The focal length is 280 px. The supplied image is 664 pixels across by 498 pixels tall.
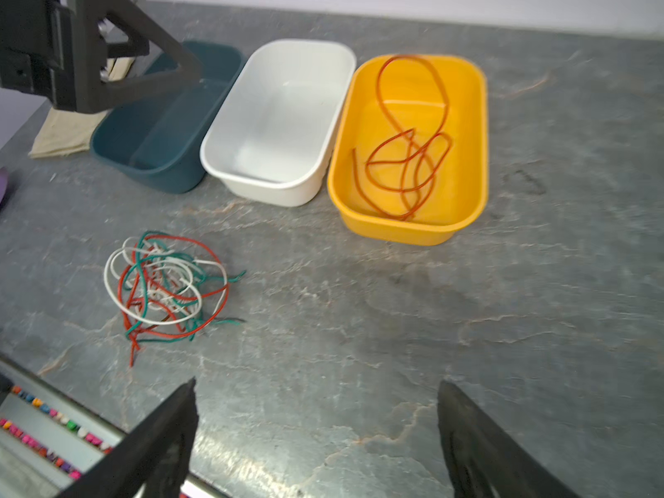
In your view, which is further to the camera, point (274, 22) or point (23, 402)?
point (274, 22)

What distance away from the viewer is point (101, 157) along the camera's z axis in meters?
0.356

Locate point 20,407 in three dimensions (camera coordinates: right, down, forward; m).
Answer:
(-0.364, 0.173, 0.312)

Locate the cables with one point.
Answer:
[167, 284]

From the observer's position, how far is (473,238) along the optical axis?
340 mm

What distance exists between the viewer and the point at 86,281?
363mm

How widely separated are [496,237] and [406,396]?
19.7 centimetres

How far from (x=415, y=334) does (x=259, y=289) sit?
0.605 ft

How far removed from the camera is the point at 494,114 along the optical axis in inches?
16.00

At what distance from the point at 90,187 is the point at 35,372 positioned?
256 millimetres

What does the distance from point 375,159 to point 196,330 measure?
307mm

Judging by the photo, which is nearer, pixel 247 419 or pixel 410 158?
pixel 247 419

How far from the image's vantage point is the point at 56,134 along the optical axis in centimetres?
47.0

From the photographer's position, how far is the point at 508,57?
0.447m

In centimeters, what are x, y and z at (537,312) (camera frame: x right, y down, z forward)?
(21.3, 6.1, 30.6)

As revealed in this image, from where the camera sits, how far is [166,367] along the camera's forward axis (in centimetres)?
31.3

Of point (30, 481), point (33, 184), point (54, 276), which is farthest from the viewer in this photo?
point (33, 184)

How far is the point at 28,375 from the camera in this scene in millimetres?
324
